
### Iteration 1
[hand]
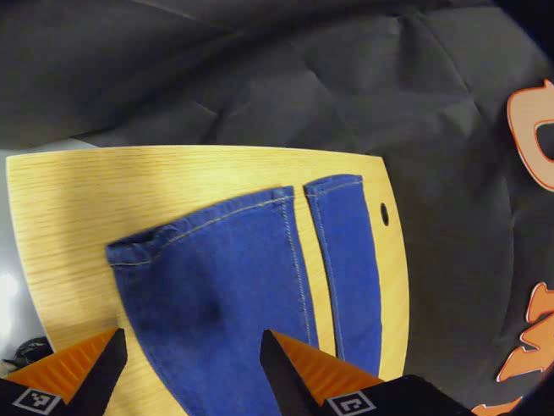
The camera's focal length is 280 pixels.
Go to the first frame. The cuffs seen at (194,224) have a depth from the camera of 7.4in.
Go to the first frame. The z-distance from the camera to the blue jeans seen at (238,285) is 8.2in.

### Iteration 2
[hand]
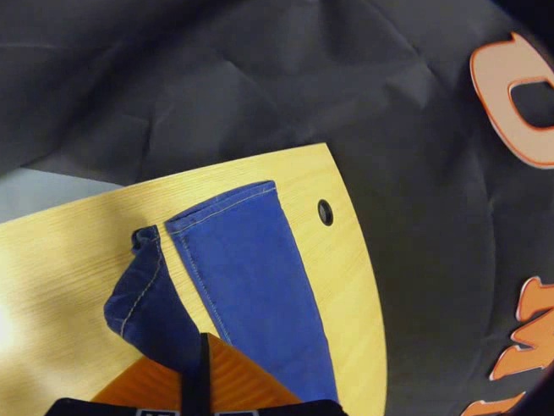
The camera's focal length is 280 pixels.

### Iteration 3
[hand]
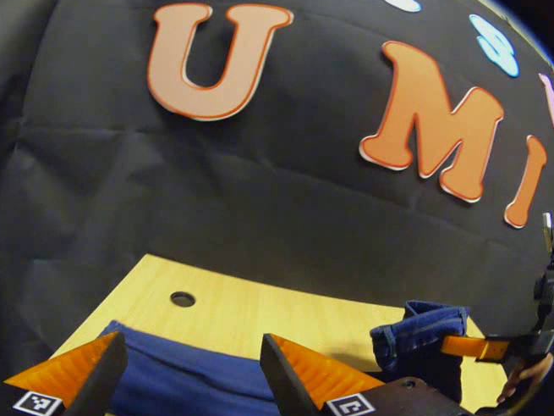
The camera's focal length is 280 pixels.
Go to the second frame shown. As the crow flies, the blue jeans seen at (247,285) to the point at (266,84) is 21.3in.
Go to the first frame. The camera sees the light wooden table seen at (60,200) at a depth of 4.8in.
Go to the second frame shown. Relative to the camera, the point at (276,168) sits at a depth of 18.7in.
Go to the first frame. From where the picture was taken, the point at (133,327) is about 5.3in away.
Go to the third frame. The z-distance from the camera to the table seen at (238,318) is 23.8in.
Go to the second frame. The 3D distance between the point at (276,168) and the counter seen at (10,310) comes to 17.5in.
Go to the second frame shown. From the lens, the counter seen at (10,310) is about 4.9in away.
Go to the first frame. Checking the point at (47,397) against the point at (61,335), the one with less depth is the point at (47,397).
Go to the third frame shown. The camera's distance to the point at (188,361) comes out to 16.3in.
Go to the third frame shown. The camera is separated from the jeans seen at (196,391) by 13.8in.
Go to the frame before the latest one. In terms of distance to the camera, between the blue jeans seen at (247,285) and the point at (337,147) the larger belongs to the point at (337,147).
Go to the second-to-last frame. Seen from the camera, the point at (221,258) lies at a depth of 12.5in.
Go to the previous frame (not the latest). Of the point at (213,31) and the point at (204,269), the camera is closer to the point at (204,269).
